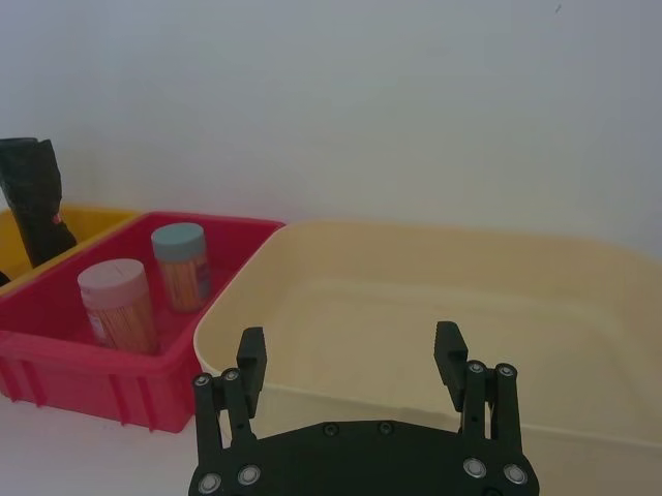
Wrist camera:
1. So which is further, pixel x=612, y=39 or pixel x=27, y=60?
Pixel x=27, y=60
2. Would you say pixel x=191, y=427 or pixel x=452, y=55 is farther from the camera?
Pixel x=452, y=55
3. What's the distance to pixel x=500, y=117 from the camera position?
0.371 m
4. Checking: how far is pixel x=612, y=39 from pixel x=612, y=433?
0.305 m
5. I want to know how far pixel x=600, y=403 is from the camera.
0.308 m
